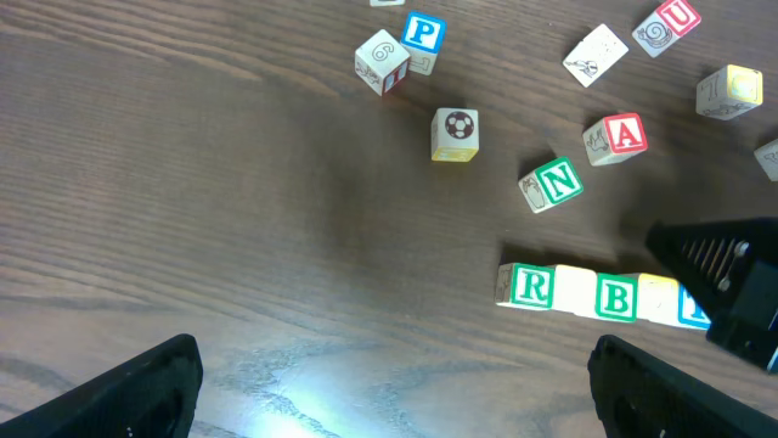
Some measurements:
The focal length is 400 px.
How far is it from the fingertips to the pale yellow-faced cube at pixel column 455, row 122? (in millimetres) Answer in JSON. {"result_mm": 220}
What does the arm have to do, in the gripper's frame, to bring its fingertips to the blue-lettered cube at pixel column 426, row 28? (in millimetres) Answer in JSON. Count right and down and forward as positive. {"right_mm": 26, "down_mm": -71, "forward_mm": 258}
